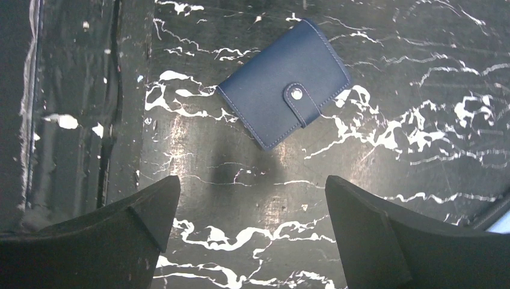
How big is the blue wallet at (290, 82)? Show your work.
True size ≈ 10.4 cm
Endpoints: (242, 120), (333, 50)
Size in pixels = sqrt((333 - 242)^2 + (120 - 50)^2) = 115 px
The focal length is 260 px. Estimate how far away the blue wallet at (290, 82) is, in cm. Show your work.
Distance = focal length * true size / size in pixels = 260 * 10.4 / 115 = 23.5 cm
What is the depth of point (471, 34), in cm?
26.3
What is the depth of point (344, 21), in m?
0.253
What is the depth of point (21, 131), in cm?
23.5
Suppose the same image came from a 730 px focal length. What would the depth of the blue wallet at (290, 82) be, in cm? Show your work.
Distance = focal length * true size / size in pixels = 730 * 10.4 / 115 = 66.0 cm
